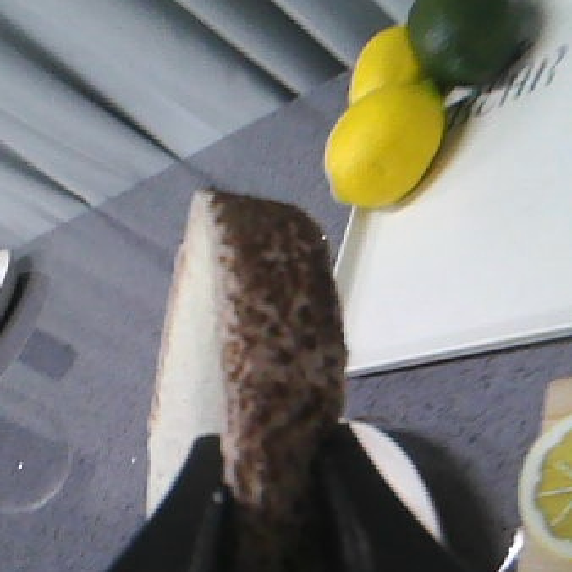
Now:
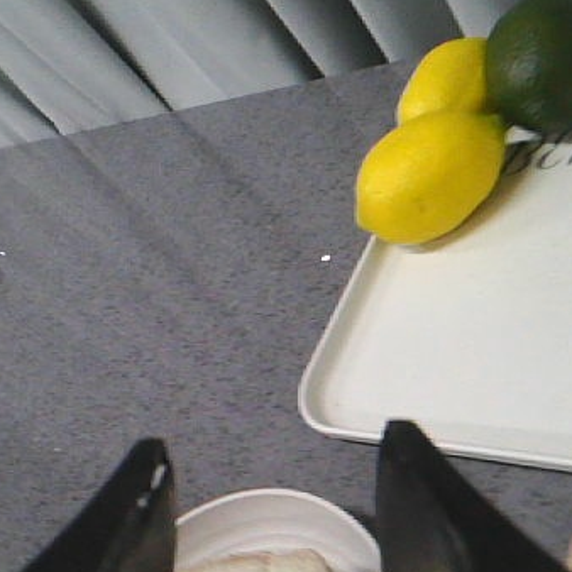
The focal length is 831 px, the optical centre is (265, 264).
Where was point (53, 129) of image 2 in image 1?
[84, 204]
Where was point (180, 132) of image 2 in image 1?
[189, 176]
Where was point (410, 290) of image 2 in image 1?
[392, 244]
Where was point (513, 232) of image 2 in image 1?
[465, 174]
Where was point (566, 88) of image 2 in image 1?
[479, 44]
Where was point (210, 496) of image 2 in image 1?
hidden
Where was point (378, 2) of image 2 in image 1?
[326, 17]
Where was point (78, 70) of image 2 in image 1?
[92, 143]
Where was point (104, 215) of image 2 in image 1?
[139, 261]
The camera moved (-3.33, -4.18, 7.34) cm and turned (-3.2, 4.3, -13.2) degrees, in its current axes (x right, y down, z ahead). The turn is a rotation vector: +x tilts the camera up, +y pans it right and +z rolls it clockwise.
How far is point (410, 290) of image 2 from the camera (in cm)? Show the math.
In image 1: (392, 244)
Lens distortion: small
Without the rotation = (392, 244) rotated by (3.2, -4.3, 13.2) degrees = (336, 220)
Shift in x = 336 - 410 = -74 px
Pixels from centre = 336 - 265 = 71 px
Depth = (focal length * move right - pixels from centre * move ahead) / shift = (831 * (-3.33) - 71 * 7.34) / (-74) = (-2767.23 - 521.14) / (-74) = -3288.37 / (-74) = 44.4 cm
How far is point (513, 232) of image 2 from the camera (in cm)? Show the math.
In image 1: (465, 174)
Lens distortion: small
Without the rotation = (465, 174) rotated by (3.2, -4.3, 13.2) degrees = (422, 170)
Shift in x = 422 - 513 = -91 px
Pixels from centre = 422 - 265 = 157 px
Depth = (focal length * move right - pixels from centre * move ahead) / shift = (831 * (-3.33) - 157 * 7.34) / (-91) = (-2767.23 - 1152.38) / (-91) = -3919.61 / (-91) = 43.1 cm
